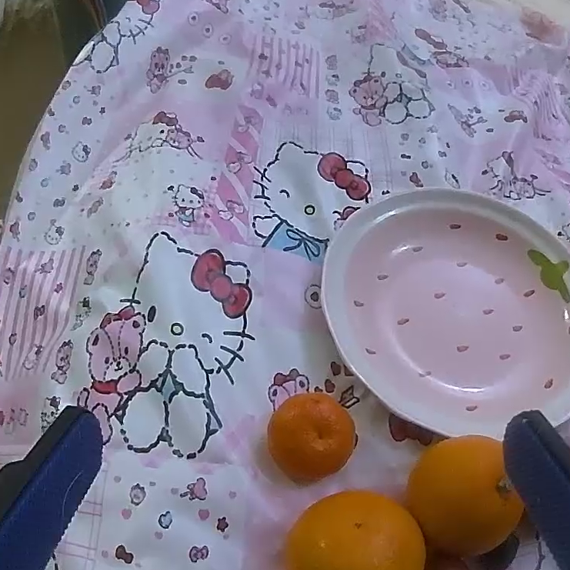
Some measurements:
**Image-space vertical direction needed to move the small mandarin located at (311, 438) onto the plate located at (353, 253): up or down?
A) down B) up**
B)

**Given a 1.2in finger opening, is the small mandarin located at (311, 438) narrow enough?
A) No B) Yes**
A)

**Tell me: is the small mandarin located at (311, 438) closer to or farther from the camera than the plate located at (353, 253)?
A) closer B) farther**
A)

